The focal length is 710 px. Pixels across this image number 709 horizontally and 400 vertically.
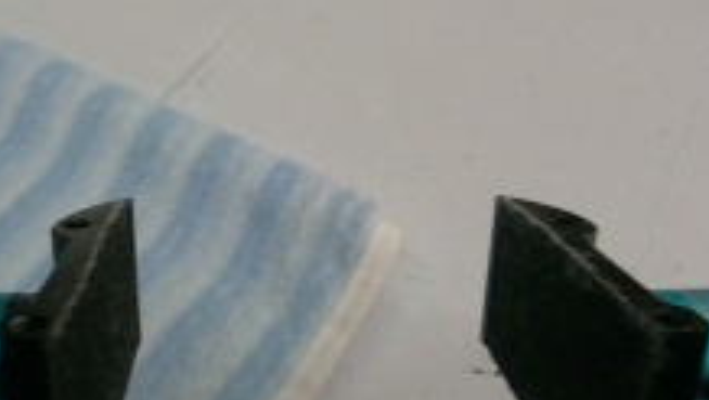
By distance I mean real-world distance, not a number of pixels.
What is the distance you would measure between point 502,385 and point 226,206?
80mm

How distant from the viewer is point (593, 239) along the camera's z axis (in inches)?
3.77

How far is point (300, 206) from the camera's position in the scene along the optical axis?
0.187 m

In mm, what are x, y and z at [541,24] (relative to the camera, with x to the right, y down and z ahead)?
(58, -56, 242)

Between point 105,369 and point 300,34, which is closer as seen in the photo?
point 105,369

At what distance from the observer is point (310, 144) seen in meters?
0.200

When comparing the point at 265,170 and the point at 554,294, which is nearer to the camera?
the point at 554,294

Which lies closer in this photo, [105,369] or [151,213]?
[105,369]

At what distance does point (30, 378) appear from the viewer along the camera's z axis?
6.5 centimetres

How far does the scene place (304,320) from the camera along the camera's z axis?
6.54 inches

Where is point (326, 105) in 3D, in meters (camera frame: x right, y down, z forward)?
(-0.009, -0.028, 0.210)

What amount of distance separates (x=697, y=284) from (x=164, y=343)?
12.9cm

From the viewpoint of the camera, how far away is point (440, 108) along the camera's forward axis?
0.214 m

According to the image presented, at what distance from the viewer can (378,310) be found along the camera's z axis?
170 millimetres

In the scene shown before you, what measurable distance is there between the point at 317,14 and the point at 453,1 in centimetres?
4.6

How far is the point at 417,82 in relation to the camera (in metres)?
0.220

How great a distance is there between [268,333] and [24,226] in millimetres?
71

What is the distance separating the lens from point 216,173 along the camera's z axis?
190 millimetres

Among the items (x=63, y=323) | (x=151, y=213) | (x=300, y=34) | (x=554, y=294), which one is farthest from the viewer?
(x=300, y=34)

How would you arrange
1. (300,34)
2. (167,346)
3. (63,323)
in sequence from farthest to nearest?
(300,34), (167,346), (63,323)

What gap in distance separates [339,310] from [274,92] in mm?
76

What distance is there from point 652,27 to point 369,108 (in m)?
0.100

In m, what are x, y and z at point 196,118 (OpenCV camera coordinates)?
(-0.046, -0.023, 0.199)
